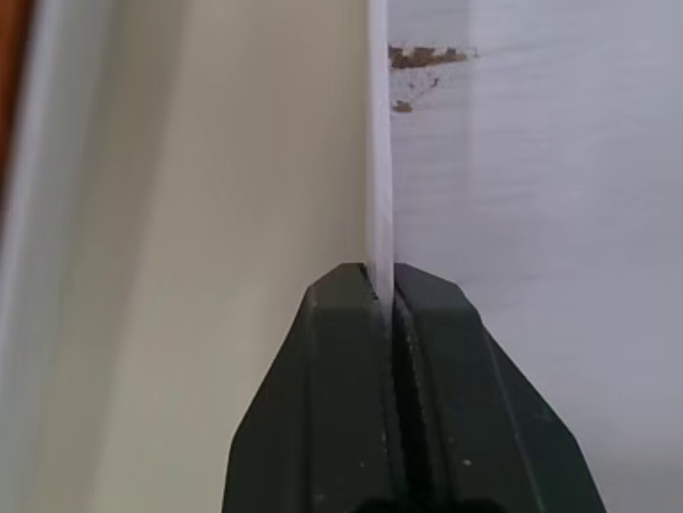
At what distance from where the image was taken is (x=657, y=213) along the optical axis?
4.35 inches

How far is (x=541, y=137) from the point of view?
110 millimetres

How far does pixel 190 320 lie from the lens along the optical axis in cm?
11.4

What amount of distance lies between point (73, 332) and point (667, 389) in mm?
98

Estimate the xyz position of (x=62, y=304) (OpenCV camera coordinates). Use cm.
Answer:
(-4.5, 0.8, 11.1)

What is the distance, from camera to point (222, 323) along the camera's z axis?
0.376 ft

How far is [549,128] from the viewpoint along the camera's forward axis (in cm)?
11.0

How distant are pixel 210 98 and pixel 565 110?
55 mm

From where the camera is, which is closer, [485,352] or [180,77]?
[485,352]

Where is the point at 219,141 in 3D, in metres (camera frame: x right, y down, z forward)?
(-0.019, -0.018, 0.109)

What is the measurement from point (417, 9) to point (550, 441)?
0.068m

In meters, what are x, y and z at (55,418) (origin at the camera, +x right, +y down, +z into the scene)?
(-0.048, 0.027, 0.115)

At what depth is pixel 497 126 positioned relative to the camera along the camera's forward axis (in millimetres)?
109

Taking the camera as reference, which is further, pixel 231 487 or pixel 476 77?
pixel 476 77

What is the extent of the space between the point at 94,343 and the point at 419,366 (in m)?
0.064

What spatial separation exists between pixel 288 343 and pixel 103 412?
0.183ft

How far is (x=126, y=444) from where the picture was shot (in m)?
0.118

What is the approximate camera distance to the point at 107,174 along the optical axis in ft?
0.357

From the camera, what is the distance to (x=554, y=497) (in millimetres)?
61

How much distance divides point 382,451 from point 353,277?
0.034m

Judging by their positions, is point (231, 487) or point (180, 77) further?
point (180, 77)
